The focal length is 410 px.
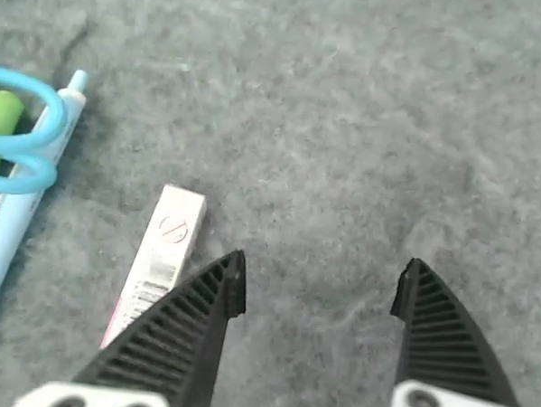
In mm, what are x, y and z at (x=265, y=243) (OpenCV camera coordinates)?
(-2, 16, 160)

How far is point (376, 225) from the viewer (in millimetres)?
167

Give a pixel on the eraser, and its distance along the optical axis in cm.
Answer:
(158, 264), 13.9 cm

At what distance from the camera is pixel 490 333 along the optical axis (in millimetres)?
161

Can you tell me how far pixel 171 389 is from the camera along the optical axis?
0.262 ft

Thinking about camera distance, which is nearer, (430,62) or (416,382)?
(416,382)

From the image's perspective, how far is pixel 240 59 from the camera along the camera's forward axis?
0.180 m

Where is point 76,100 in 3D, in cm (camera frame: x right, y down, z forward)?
(-7.4, -3.9, 15.7)

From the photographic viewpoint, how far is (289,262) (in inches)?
6.24

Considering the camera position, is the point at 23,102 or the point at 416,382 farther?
the point at 23,102

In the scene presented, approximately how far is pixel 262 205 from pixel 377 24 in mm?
106

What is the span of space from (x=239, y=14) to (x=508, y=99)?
0.132 meters

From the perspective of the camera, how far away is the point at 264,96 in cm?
17.7

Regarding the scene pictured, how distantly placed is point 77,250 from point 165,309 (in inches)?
2.62

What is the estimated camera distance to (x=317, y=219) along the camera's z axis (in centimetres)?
16.5

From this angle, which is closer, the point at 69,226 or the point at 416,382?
the point at 416,382

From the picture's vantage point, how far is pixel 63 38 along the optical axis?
172 millimetres

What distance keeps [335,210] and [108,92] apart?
105mm
